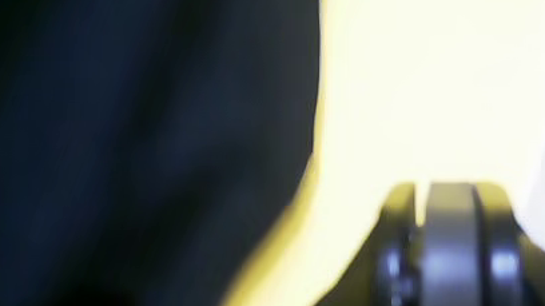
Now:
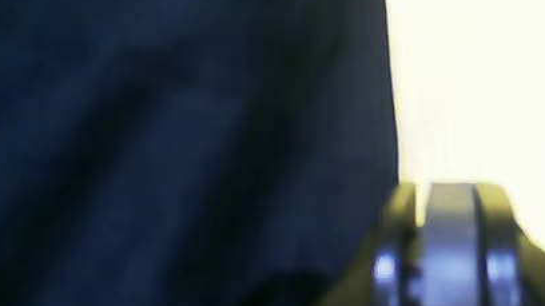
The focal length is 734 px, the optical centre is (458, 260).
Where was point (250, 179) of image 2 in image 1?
out of view
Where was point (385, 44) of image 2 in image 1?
out of view
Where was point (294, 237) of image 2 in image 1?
[240, 33]
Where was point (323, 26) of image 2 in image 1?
out of view
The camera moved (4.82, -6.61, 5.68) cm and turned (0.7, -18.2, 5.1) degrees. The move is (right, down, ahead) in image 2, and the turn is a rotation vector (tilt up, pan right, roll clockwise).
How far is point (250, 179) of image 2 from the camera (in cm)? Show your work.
In image 1: out of view, so can't triangulate
Depth ≈ 20.3 cm
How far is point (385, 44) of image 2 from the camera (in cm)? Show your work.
In image 1: out of view, so can't triangulate
Depth ≈ 23.0 cm
